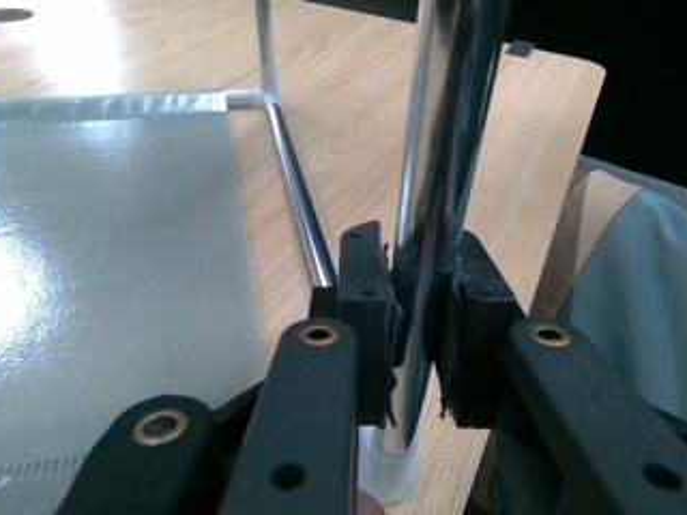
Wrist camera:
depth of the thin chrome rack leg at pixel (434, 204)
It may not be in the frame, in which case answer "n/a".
About 7.5 cm from the camera.
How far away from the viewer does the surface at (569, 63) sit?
42.8 cm from the camera.
